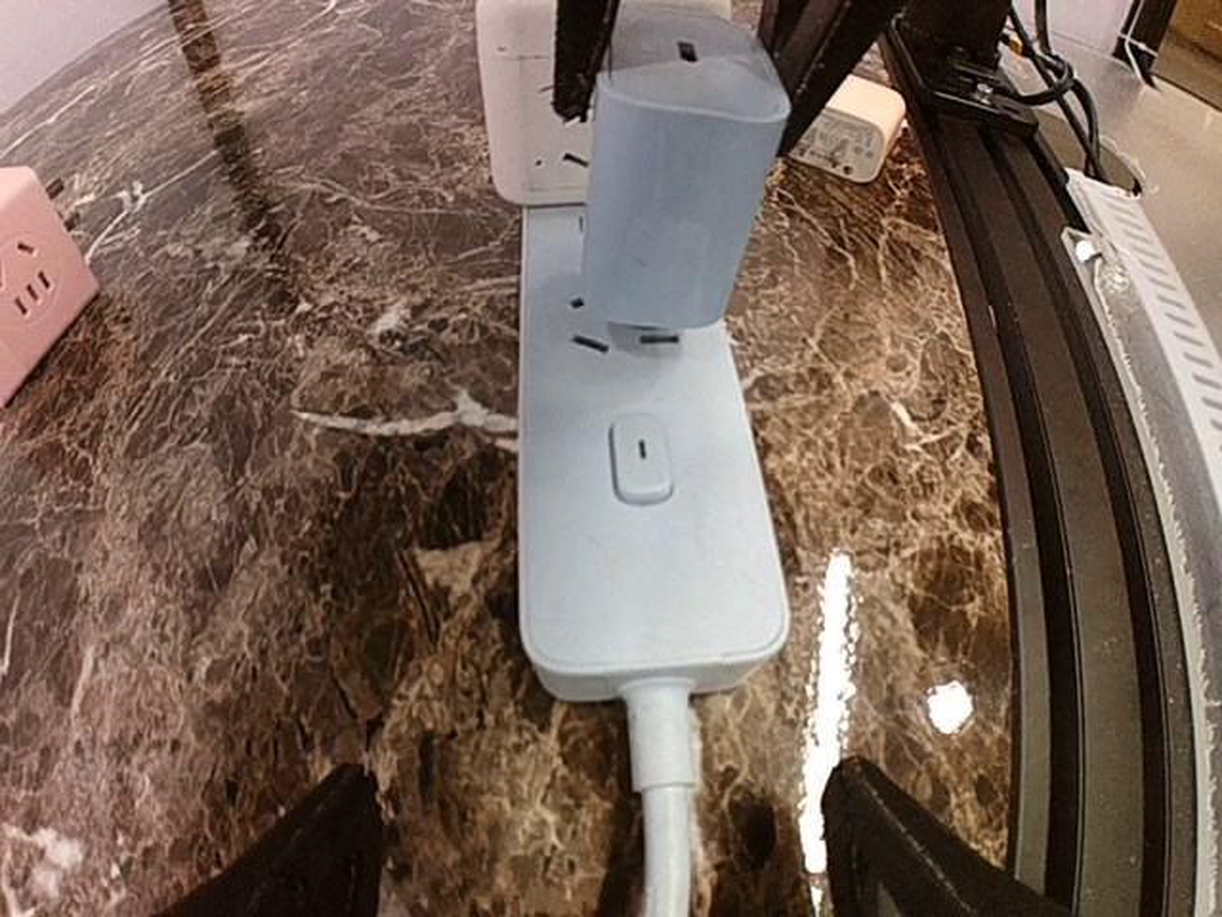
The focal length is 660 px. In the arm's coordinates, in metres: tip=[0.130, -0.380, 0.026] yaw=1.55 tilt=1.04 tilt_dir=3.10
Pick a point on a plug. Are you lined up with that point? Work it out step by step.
Plug: at (48, 285)
Going straight down, the gripper lands at: (609, 817)
Error right in the picture: about -0.189 m
Error up in the picture: about 0.137 m
Picture right, in the arm's axes = (cos(yaw), sin(yaw)) = (cos(1.55), sin(1.55)) = (0.021, 1.000)
Picture up, in the arm's axes = (-sin(yaw), cos(yaw)) = (-1.000, 0.021)
Move = error right * picture right + error up * picture up = -0.189 * (0.021, 1.000) + 0.137 * (-1.000, 0.021) = (-0.141, -0.186) m
New position = tip + move = (0.130, -0.380) + (-0.141, -0.186) = (-0.011, -0.566) m
Distance to move = sqrt((-0.141)^2 + (-0.186)^2) = 0.233 m
Lined up (within 0.02 m)? 0.233 >= 0.02, so no
